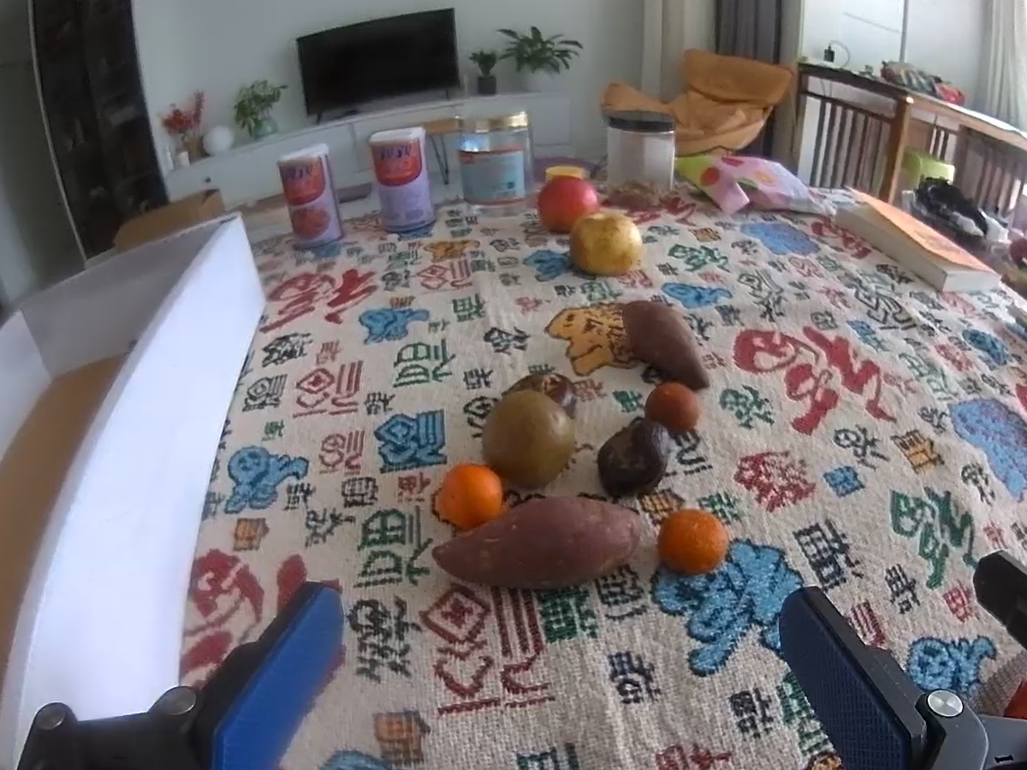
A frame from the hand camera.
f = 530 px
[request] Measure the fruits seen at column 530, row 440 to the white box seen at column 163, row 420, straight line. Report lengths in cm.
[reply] 21 cm
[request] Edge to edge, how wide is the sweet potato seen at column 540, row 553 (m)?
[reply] 0.04 m
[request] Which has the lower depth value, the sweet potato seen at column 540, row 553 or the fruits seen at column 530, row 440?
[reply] the sweet potato
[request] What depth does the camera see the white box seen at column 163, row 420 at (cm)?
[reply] 24 cm
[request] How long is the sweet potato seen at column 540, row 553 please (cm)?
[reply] 10 cm
